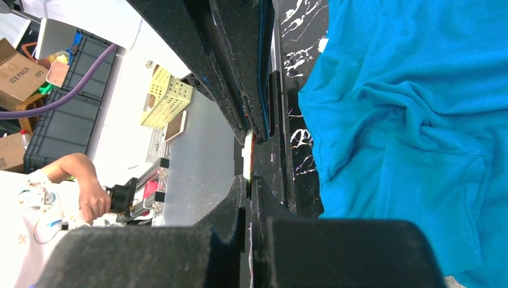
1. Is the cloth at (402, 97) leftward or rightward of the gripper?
Right, as far as I can tell.
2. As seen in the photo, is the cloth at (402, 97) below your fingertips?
No.
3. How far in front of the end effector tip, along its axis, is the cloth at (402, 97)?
Estimated 6.3 centimeters.
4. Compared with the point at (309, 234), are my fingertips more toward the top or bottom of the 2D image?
The fingertips are nearer the top of the 2D image than the point at (309, 234).
